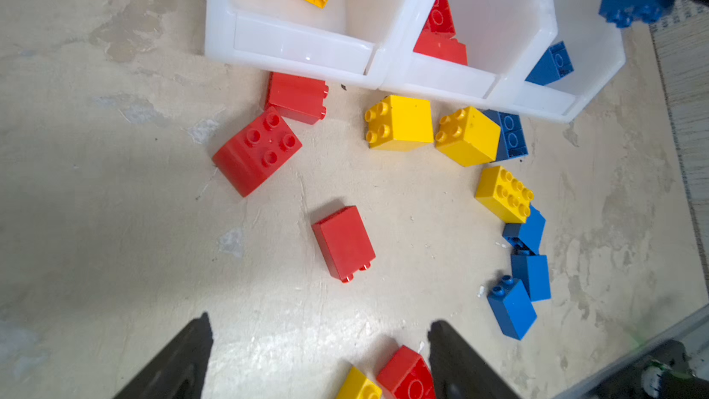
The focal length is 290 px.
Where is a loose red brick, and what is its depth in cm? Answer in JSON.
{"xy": [344, 243], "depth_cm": 19.6}
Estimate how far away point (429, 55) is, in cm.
22.4
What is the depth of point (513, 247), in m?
0.283
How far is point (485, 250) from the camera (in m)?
0.267
